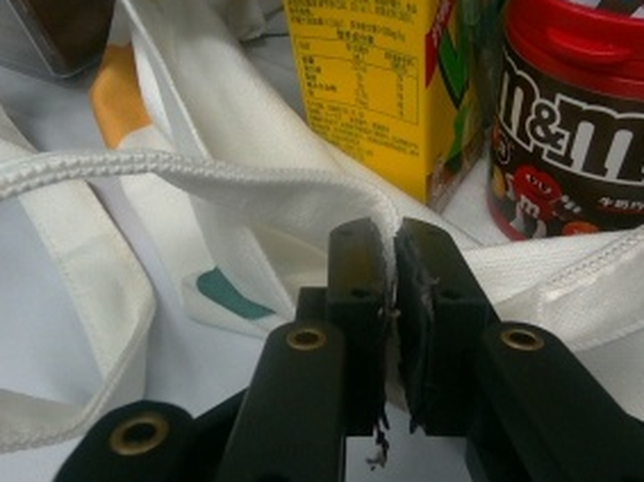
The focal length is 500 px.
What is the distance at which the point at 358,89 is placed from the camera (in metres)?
0.133

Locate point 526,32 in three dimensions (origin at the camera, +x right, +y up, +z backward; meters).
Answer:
(0.045, 0.046, -0.107)

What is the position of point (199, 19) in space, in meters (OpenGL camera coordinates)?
(-0.039, 0.071, -0.158)

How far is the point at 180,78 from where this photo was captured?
0.150m

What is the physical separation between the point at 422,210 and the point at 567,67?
56mm

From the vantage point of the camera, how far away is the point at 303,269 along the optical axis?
0.121m

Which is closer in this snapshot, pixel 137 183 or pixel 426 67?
pixel 426 67

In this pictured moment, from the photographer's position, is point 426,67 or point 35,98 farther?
point 35,98

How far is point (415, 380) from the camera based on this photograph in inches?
3.18

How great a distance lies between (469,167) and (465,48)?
49mm

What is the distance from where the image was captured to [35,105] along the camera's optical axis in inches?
10.06

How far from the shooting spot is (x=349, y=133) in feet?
0.481

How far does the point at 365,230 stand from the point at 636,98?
0.202 ft

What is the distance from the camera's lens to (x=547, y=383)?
0.060 m

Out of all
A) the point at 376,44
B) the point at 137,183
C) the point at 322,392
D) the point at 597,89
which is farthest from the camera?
the point at 137,183

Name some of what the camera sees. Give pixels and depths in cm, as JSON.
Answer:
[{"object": "carton", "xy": [367, 71], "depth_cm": 12.8}]

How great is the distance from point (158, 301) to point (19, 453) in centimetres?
5.3

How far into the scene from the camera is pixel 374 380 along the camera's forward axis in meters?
0.077
